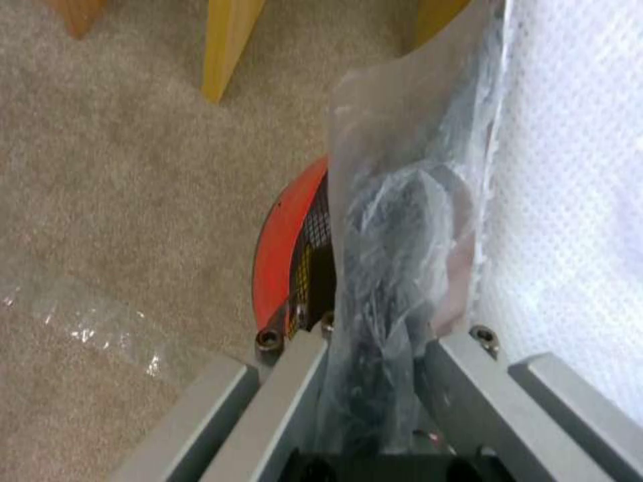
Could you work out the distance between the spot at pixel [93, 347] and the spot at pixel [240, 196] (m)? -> 0.197
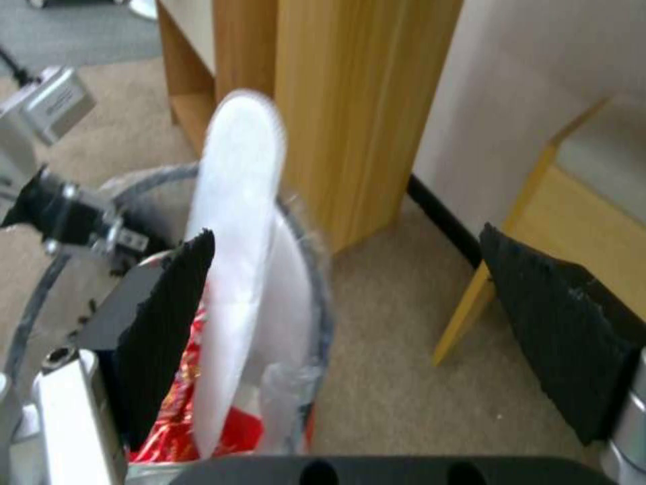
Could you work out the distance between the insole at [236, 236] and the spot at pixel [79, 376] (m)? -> 0.196
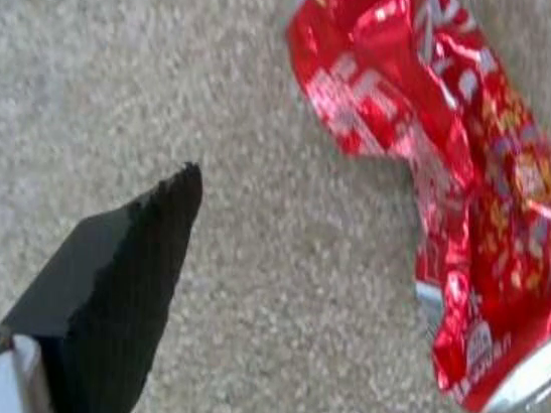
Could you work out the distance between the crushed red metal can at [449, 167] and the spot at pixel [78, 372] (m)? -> 0.109
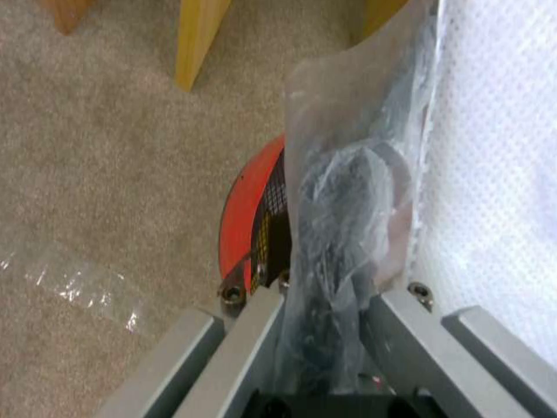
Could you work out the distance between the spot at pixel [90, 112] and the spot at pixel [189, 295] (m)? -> 0.221
